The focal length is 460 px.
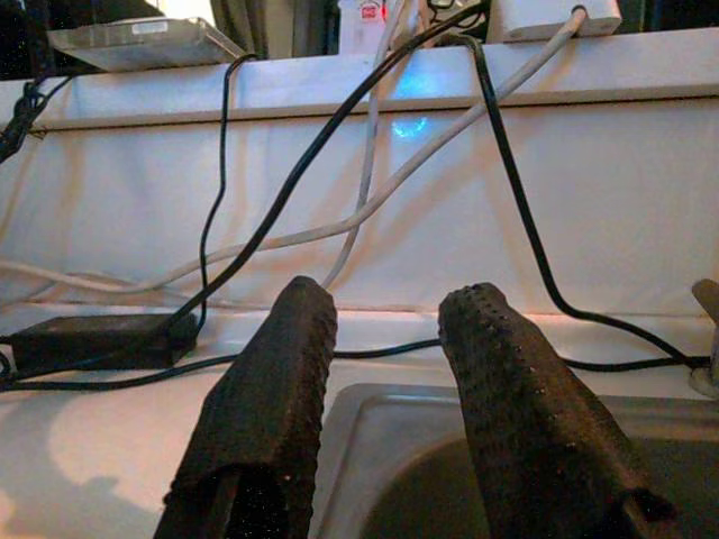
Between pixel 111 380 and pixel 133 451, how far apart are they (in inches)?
4.36

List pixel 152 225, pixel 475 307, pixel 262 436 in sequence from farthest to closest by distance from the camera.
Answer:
pixel 152 225
pixel 475 307
pixel 262 436

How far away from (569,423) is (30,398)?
0.365m

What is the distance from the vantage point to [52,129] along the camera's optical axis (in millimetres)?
395

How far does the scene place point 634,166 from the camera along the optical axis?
0.319 metres

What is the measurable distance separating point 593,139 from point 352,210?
7.19 inches

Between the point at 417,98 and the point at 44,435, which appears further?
the point at 417,98

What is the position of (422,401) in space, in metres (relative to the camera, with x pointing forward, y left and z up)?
(0.293, -0.042, -0.089)

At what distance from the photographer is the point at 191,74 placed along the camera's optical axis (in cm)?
34.8

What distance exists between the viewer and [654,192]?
31.9 centimetres

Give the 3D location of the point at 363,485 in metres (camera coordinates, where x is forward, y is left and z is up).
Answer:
(0.215, -0.002, -0.106)

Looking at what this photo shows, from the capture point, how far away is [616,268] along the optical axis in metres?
0.332

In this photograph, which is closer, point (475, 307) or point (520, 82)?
point (475, 307)

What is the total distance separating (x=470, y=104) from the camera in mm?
330

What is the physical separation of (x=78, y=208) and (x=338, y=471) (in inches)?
13.31

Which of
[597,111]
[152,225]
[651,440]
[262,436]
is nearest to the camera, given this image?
[262,436]

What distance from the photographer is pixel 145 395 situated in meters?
0.312

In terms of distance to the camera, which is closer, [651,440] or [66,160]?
[651,440]

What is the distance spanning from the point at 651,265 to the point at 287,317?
331mm

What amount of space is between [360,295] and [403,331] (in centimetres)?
4.6

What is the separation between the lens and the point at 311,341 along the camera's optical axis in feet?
0.266

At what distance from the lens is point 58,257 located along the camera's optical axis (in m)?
0.416

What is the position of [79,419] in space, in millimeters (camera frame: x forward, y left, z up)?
(282, 176, -98)
